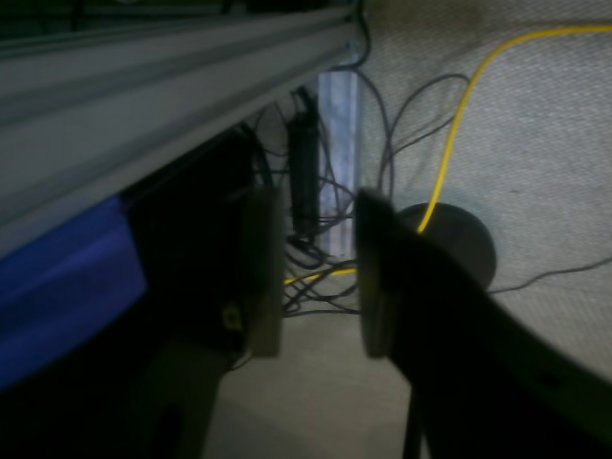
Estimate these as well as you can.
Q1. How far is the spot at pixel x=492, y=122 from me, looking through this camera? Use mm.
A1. 536 millimetres.

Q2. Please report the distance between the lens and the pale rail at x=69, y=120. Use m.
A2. 0.166 metres.

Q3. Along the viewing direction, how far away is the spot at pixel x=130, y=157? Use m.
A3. 0.191 metres.

